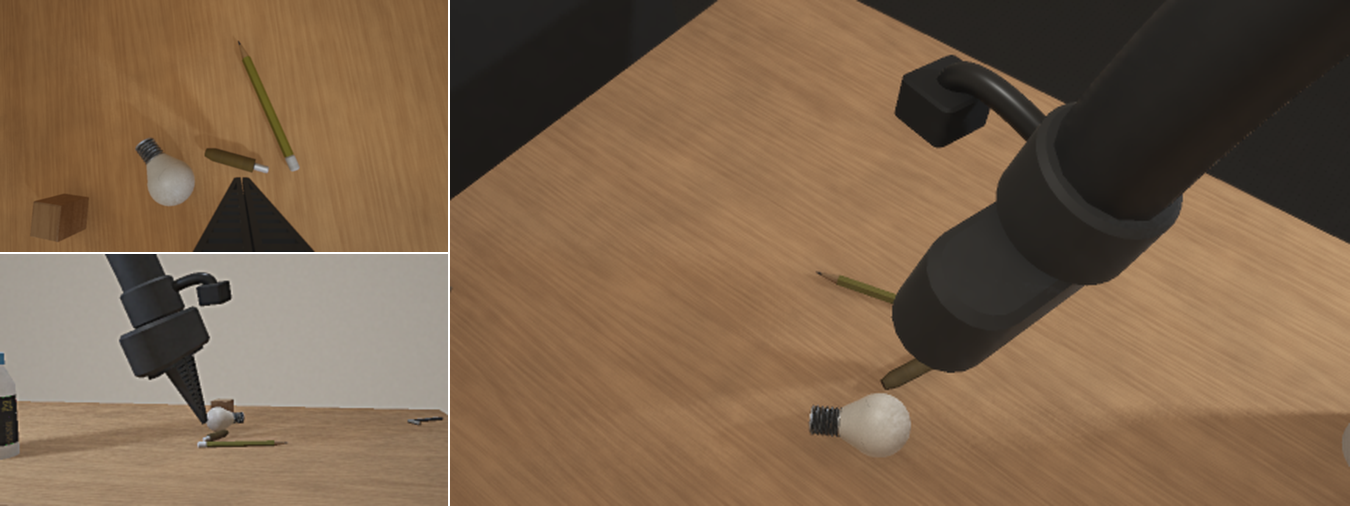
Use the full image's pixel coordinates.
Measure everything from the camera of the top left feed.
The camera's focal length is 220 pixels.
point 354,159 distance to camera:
0.15 m.
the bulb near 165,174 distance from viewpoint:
0.15 m.
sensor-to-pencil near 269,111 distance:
0.16 m.
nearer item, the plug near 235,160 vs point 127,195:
The plug near 235,160.
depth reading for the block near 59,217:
0.17 m.
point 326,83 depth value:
0.16 m.
